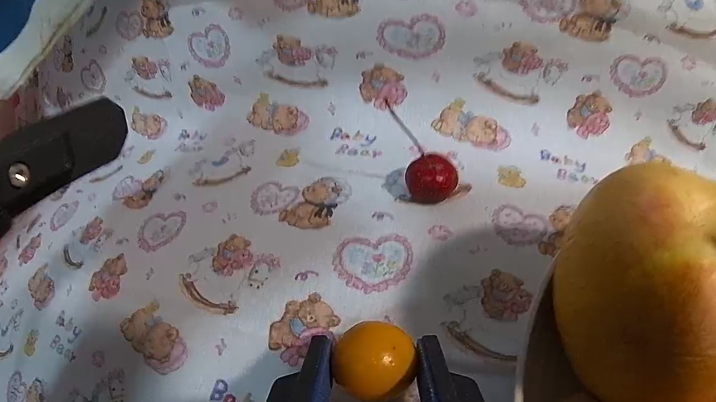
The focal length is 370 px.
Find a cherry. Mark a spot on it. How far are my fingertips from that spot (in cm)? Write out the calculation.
Where the fingertips would meet: pixel (377, 351), depth ≈ 12.9 cm
Cherry: pixel (432, 178), depth ≈ 17.4 cm
Ahead = object depth - fingertip depth = 17.4 - 12.9 = 4.5 cm
Right of the fingertips ≈ 2.7 cm
Down from the fingertips ≈ -7.2 cm
Total distance = √(ahead² + right² + down²) = √(4.5² + 2.7² + (-7.2)²) = 8.9 cm
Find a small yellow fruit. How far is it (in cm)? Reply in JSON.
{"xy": [373, 359], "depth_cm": 10.4}
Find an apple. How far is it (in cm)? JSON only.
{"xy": [673, 291], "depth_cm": 6.3}
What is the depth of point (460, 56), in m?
0.180
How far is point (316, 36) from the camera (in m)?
0.181
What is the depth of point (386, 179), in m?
0.199
